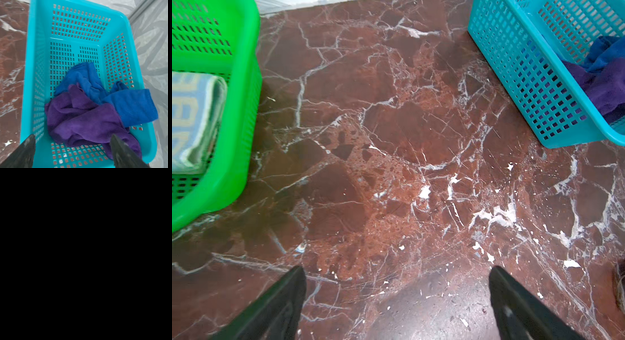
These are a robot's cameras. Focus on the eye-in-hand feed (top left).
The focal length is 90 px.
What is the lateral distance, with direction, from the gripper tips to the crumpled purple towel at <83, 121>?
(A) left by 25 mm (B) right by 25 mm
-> (B)
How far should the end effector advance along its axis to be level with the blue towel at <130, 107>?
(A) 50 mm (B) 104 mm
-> (B)
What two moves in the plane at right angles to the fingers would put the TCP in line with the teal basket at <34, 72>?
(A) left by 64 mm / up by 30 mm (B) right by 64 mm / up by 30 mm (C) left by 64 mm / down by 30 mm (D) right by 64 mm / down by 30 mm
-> (A)
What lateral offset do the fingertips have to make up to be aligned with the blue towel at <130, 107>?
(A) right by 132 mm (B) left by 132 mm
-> (A)
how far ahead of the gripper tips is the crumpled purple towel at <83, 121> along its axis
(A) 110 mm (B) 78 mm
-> (B)
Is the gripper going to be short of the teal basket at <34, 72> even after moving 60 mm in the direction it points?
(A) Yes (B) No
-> (A)
